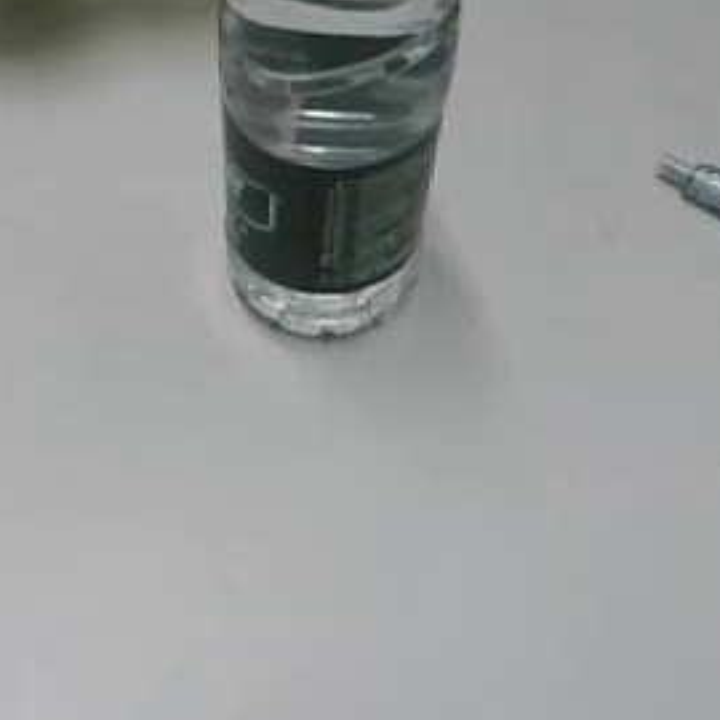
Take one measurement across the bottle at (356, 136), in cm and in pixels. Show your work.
Actual span ≈ 5.5 cm
Edges: (222, 136), (438, 136)
Span in the image = 438 - 222 = 216 px
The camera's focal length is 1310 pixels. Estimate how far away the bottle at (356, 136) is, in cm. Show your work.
Depth = focal length * actual span / span in the image = 1310 * 5.5 / 216 = 33.4 cm
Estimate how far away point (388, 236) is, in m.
0.36
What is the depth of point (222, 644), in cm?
35.7
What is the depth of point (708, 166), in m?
0.41
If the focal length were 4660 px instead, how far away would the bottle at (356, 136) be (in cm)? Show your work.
Depth = focal length * actual span / span in the image = 4660 * 5.5 / 216 = 118.7 cm
